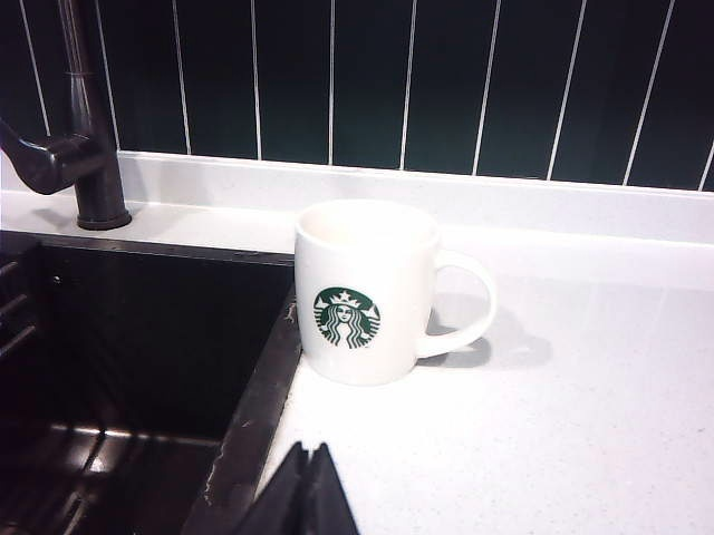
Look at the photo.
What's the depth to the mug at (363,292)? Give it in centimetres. 27.3cm
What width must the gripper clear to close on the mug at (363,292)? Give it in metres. 0.116m
